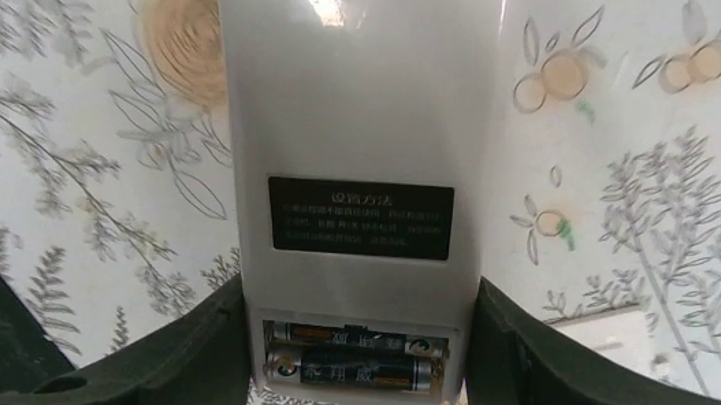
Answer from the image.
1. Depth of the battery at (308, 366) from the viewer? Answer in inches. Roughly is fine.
Around 5 in.
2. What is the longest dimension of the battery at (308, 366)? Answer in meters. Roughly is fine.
Looks like 0.04 m.
